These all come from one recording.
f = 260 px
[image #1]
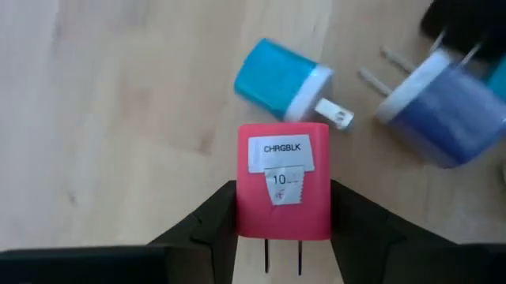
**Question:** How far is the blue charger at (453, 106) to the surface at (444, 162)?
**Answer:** approx. 2 cm

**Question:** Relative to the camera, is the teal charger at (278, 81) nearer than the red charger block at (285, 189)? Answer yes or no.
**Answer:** no

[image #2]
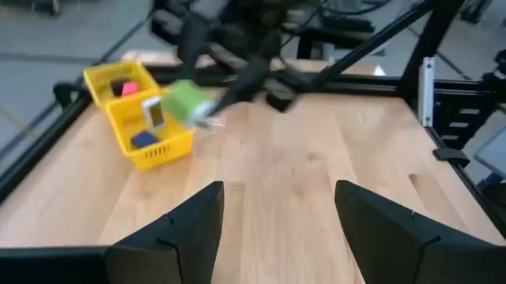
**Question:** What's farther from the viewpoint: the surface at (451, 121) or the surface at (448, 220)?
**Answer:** the surface at (451, 121)

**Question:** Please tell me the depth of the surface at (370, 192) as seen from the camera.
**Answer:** approx. 9 cm

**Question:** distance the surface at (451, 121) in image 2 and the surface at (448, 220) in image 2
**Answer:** approx. 39 cm

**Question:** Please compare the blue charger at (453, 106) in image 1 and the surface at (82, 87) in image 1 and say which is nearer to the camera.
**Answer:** the blue charger at (453, 106) in image 1

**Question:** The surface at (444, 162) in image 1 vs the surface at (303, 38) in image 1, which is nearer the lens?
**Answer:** the surface at (444, 162) in image 1

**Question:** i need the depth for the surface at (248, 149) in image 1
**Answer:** approx. 9 cm

